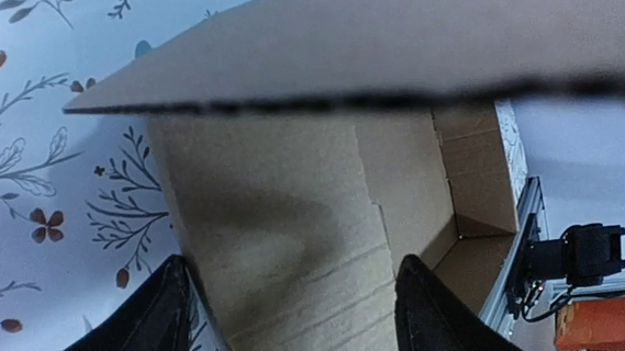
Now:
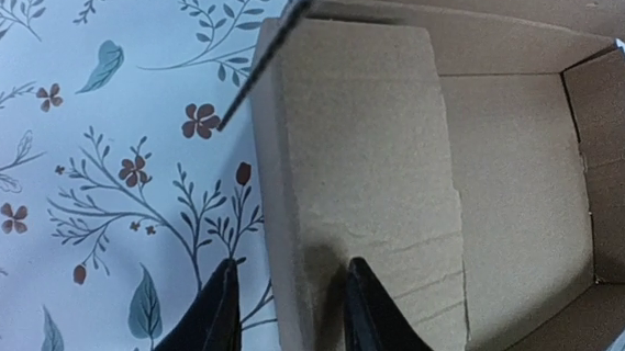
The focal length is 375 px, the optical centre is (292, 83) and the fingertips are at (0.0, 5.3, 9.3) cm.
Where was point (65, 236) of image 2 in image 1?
[107, 240]
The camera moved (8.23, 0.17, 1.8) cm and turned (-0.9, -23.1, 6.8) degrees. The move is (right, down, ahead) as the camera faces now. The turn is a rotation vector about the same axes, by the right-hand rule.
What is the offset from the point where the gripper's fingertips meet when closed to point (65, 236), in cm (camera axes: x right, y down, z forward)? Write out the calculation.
Same point in image 1: (107, 240)
Lens distortion: too large to triangulate
Depth by eye: about 12.4 cm
Right of the camera: about -9.2 cm
Down from the camera: about 6.2 cm
From the fingertips = (right, down, depth) - fingertips = (-9.2, 6.2, 12.4) - (0.0, 5.3, 9.3) = (-9.2, 0.9, 3.1) cm
Between the fingers? no
